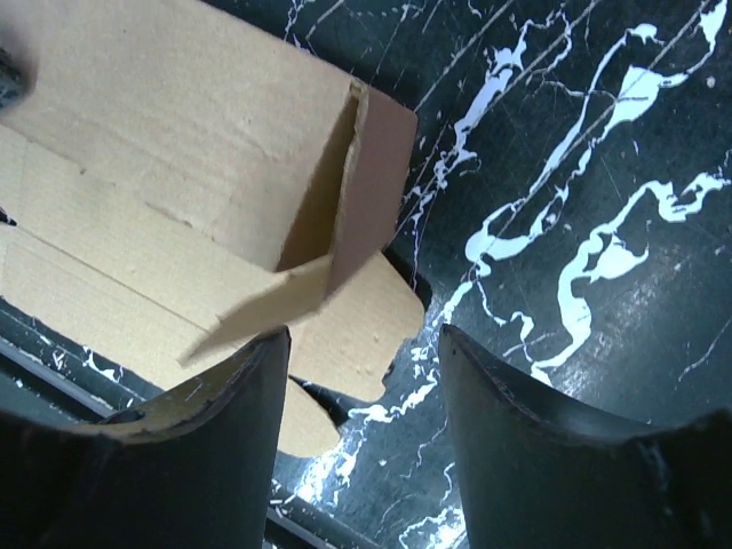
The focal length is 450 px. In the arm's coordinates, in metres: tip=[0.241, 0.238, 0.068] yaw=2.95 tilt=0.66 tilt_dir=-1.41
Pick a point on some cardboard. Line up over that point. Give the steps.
Cardboard: pixel (201, 180)
Spot straight below the gripper: (398, 291)
Error right in the image ≈ -0.031 m
Error up in the image ≈ 0.053 m
Image right, in the arm's axes = (cos(yaw), sin(yaw)) = (cos(2.95), sin(2.95)) = (-0.982, 0.190)
Image up, in the arm's axes = (-sin(yaw), cos(yaw)) = (-0.190, -0.982)
Move = error right · image right + error up · image up = -0.031 · (-0.982, 0.190) + 0.053 · (-0.190, -0.982) = (0.020, -0.058) m
New position = tip + move = (0.241, 0.238) + (0.020, -0.058) = (0.261, 0.180) m
Distance to move = √(0.020² + (-0.058)²) = 0.061 m
Lined up already (within 0.02 m)? 0.061 ≥ 0.02, so no
